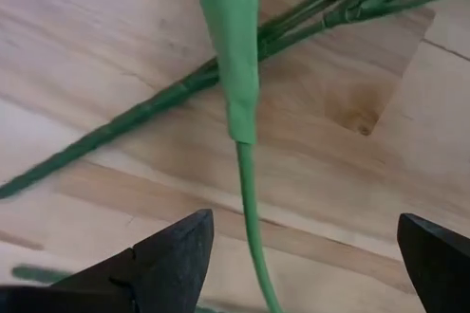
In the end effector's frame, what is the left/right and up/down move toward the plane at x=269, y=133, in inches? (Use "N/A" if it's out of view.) N/A
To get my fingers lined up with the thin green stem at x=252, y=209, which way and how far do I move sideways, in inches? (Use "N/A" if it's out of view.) left by 0.8 inches
